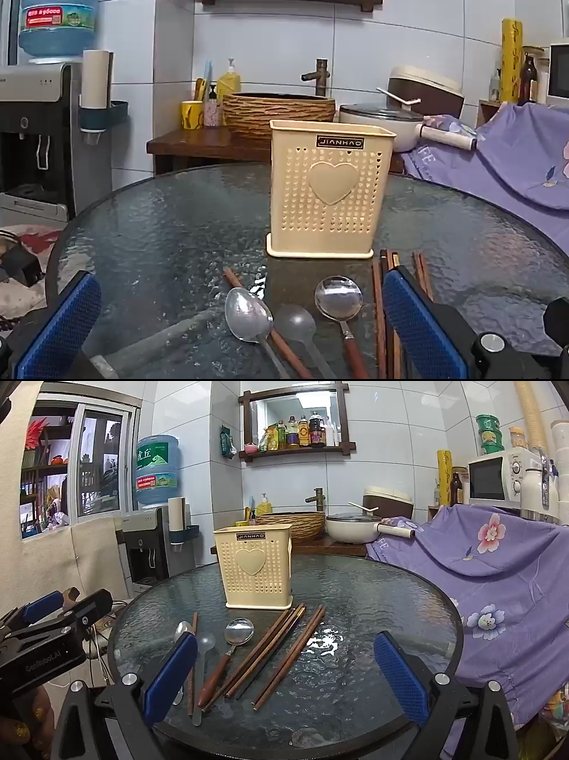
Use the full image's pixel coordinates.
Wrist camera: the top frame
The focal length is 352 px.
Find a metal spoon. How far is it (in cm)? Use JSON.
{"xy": [251, 314], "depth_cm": 27.1}
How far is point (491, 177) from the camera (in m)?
0.808
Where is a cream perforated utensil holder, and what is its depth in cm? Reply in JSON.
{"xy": [323, 188], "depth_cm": 38.5}
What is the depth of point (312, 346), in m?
0.258
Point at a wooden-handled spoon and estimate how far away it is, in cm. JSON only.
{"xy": [338, 296], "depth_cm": 30.0}
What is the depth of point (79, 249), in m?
0.401
